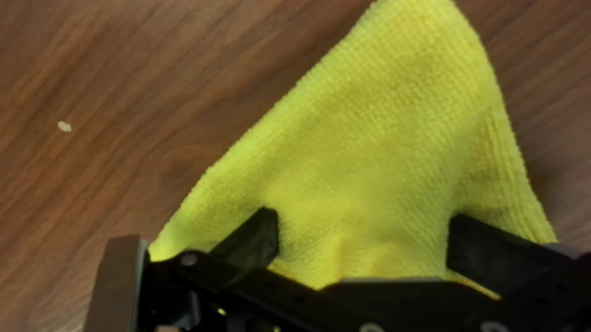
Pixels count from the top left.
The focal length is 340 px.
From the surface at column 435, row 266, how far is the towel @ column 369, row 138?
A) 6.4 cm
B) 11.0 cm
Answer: A)
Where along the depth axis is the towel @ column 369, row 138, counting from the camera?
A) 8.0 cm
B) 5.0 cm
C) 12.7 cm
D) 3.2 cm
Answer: C)
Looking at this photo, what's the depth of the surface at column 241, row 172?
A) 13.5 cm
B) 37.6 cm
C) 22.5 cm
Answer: A)
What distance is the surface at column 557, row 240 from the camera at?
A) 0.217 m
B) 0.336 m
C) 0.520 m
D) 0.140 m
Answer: D)
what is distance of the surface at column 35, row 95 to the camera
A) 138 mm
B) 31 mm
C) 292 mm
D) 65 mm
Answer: A)
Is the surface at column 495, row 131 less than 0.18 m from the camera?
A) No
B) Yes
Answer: B)
